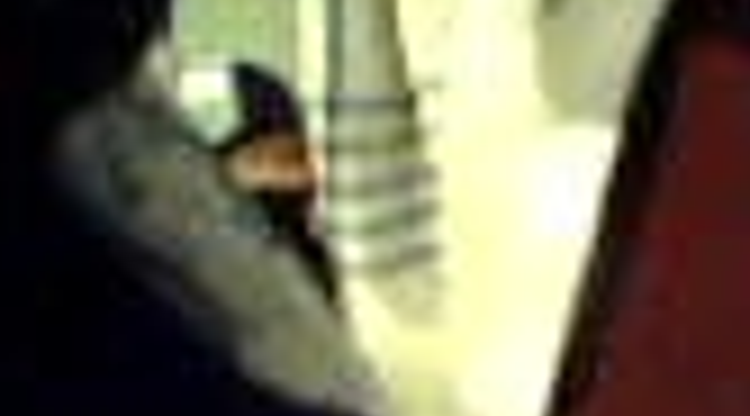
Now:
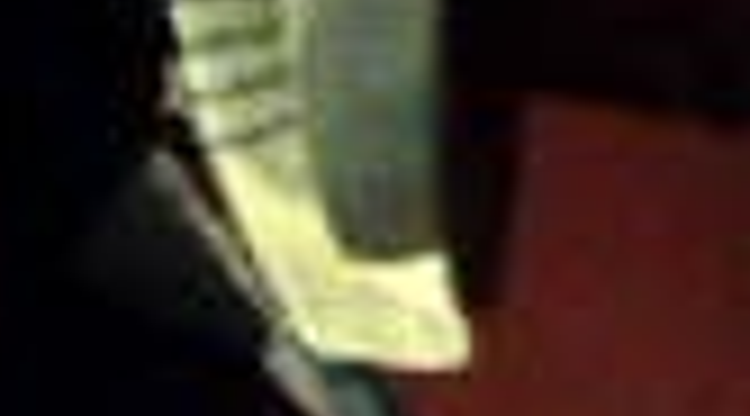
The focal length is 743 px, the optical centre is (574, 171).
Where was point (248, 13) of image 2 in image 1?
[393, 165]
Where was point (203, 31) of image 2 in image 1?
[355, 181]
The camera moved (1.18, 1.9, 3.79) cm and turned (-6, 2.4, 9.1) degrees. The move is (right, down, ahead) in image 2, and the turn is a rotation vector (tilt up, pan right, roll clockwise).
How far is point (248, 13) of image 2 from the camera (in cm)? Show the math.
In image 1: (393, 165)
Lens distortion: too large to triangulate
Estimated depth ≈ 13.3 cm
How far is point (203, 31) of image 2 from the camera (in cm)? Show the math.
In image 1: (355, 181)
Lens distortion: too large to triangulate
Estimated depth ≈ 12.8 cm
